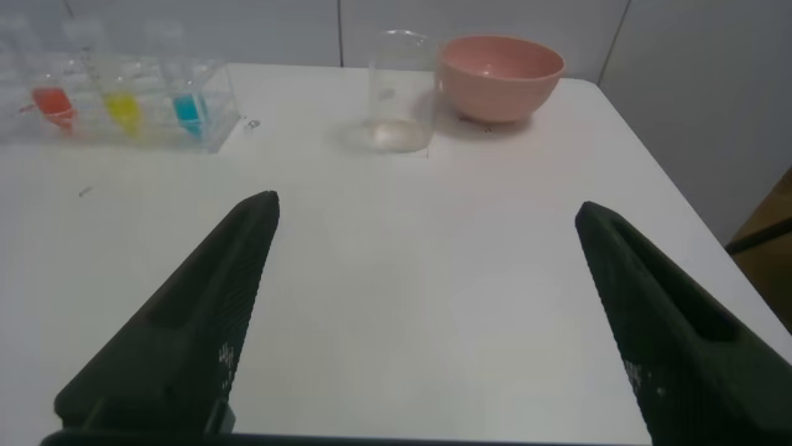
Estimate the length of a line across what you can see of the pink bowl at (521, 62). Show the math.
Real size ≈ 12.8 cm
Edges: (439, 79), (558, 79)
Size in pixels = 558 - 439 = 119 px
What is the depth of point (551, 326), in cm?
27.7
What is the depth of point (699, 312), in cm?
8.1
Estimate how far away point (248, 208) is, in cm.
10.7
